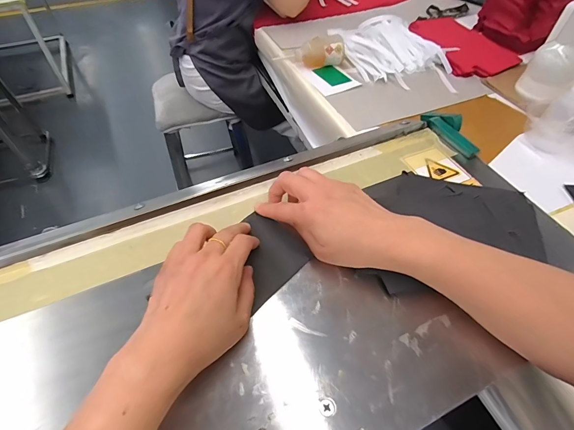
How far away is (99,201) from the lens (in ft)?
5.924

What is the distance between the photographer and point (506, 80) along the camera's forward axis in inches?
30.45

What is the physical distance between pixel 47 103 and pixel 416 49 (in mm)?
2228

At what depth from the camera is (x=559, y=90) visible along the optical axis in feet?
2.360

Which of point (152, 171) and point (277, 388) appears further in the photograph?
point (152, 171)

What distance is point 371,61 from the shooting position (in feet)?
2.676

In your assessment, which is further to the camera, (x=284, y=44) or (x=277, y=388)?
(x=284, y=44)

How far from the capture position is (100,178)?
181.6 cm

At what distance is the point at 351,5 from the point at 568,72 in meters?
0.659

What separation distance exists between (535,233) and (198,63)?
0.972 meters

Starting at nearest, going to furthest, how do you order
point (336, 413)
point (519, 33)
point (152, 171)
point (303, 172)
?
point (336, 413)
point (303, 172)
point (519, 33)
point (152, 171)

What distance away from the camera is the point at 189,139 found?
1672mm

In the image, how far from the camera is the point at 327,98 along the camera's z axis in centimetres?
73.1

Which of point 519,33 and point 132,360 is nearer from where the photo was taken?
point 132,360

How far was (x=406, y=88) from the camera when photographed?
782mm

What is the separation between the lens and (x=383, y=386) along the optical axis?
271 mm

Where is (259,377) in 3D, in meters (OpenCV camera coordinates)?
(-0.022, 0.130, 0.270)

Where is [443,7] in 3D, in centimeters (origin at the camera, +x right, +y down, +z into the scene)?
(49.0, -65.1, 105.8)

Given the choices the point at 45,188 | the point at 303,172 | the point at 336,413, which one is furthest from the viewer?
the point at 45,188

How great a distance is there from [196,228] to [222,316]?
87mm

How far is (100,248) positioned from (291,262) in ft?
0.620

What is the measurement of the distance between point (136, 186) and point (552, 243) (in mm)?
1936

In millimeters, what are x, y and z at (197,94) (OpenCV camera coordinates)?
(-299, -403, 1129)
